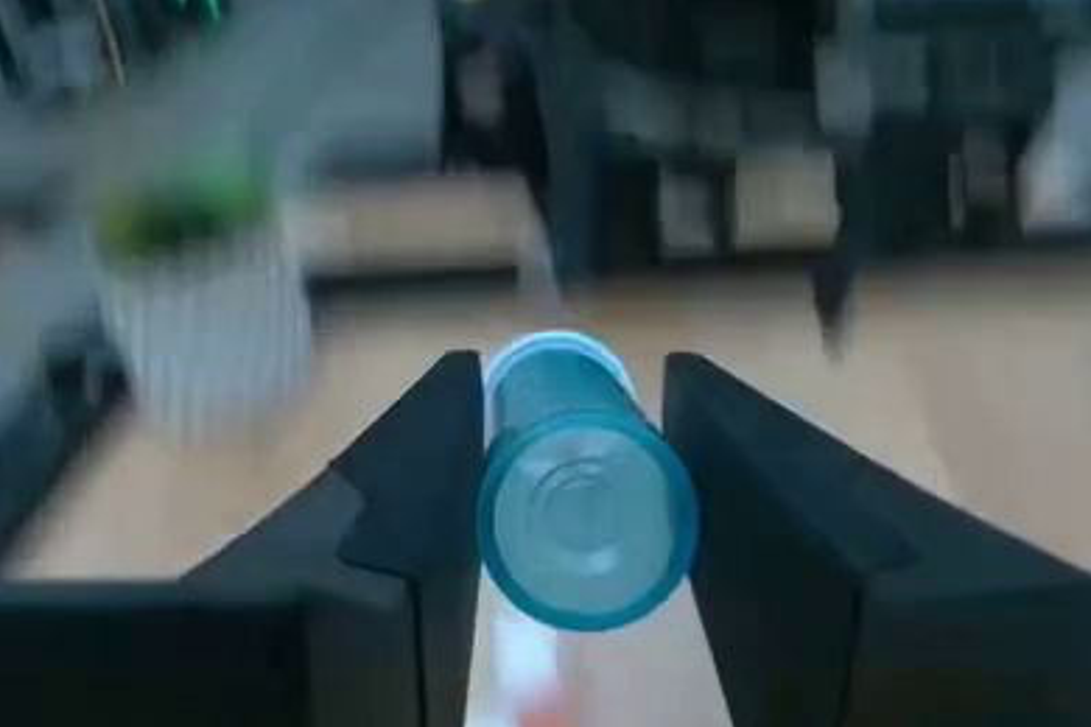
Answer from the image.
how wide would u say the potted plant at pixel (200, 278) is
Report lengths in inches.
~5.1 in
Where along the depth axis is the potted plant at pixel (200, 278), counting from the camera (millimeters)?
~560 mm
